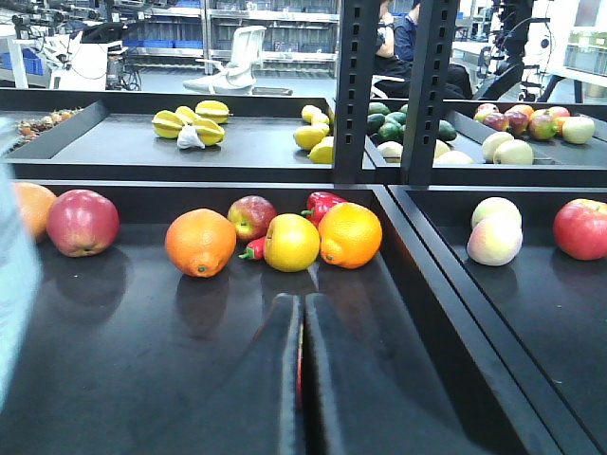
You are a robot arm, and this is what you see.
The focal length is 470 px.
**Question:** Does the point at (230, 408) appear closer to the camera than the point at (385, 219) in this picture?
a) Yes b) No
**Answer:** a

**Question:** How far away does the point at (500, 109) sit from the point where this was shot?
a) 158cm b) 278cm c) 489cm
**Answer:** a

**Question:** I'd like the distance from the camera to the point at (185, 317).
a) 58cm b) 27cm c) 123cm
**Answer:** a

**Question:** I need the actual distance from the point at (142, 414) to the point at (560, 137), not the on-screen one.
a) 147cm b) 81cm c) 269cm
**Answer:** a

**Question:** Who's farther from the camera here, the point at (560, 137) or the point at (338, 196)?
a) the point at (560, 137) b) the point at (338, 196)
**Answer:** a

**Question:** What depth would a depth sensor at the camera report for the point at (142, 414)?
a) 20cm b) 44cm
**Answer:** b

